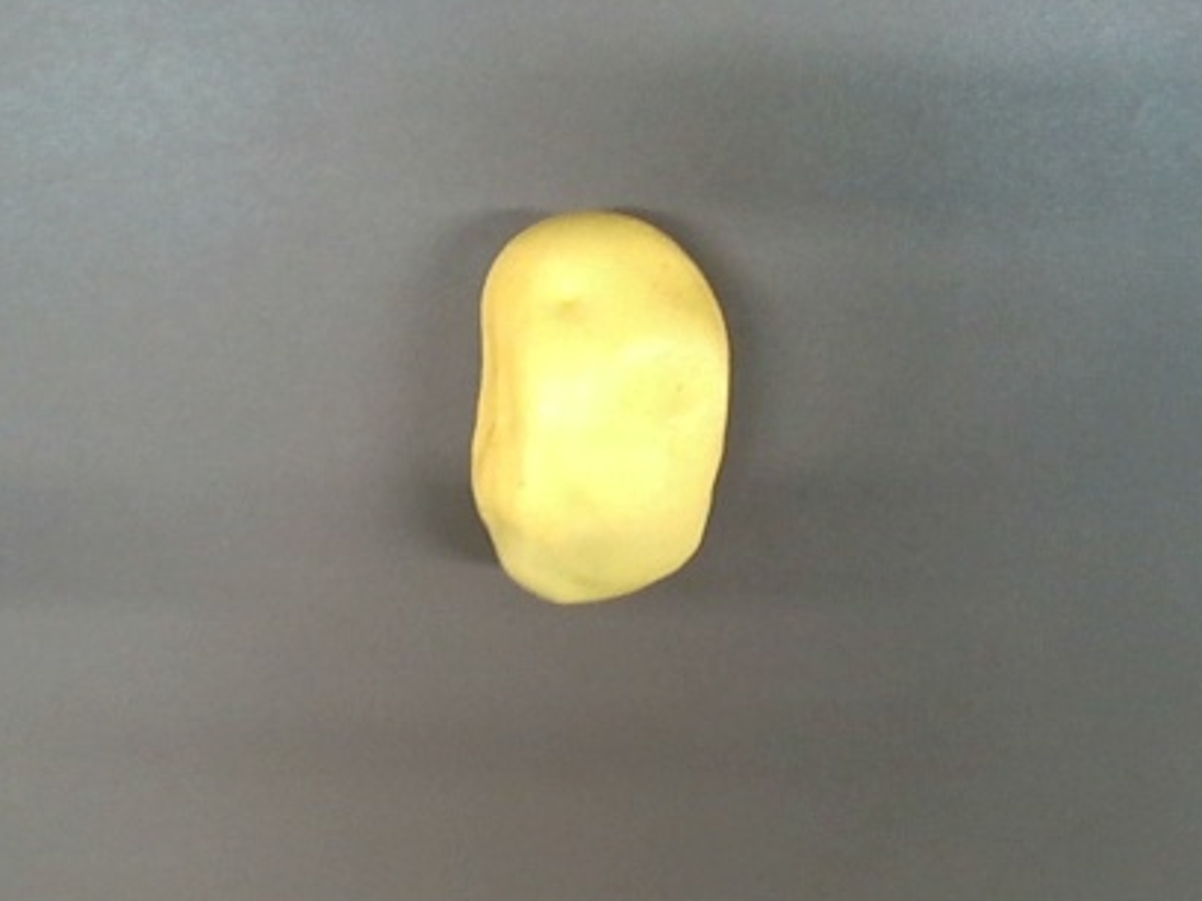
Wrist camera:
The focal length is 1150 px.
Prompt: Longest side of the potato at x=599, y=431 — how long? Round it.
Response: 9 centimetres end to end.

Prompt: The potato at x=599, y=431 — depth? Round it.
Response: 25 centimetres or so.

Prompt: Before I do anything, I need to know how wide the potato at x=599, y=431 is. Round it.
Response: Looks like 6 centimetres.

